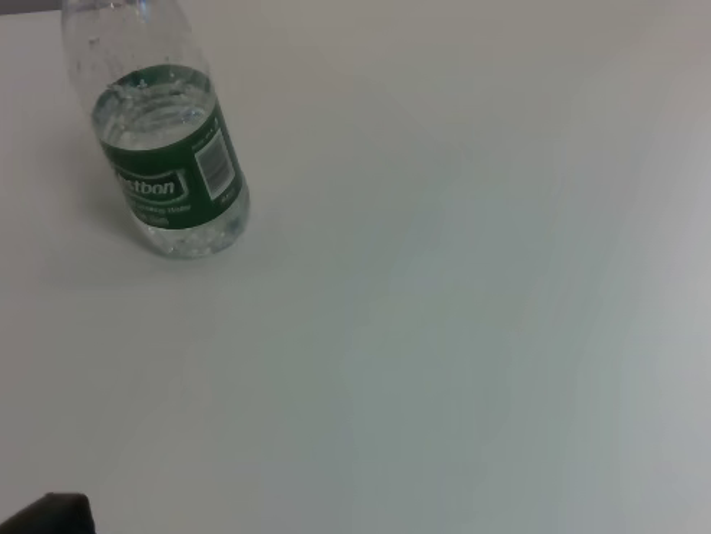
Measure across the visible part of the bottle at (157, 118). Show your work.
Actual span ~ 5.8 cm
Endpoints: (99, 144), (215, 94)
Apparent span = sqrt((215 - 99)**2 + (144 - 94)**2) = 126 px
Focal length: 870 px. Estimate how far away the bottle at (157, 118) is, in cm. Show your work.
Distance from the camera = focal length * actual span / apparent span = 870 * 5.8 / 126 = 40.0 cm
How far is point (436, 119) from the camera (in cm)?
51.1
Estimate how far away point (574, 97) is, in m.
0.517
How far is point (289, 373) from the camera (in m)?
0.403
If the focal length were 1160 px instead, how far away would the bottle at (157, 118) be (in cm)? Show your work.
Distance from the camera = focal length * actual span / apparent span = 1160 * 5.8 / 126 = 53.4 cm
